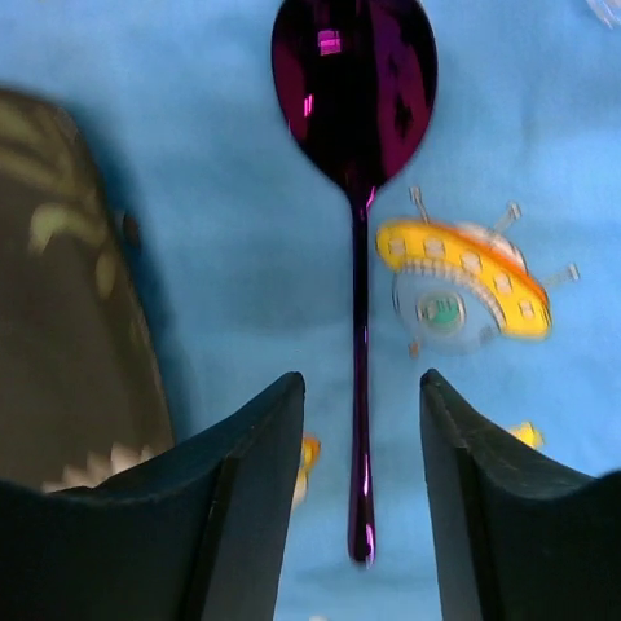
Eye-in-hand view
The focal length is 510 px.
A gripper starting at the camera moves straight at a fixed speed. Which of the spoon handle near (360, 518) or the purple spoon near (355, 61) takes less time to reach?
the purple spoon
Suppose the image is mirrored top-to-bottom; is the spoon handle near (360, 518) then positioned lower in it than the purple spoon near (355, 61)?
no
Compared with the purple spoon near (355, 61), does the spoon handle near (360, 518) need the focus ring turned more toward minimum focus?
no
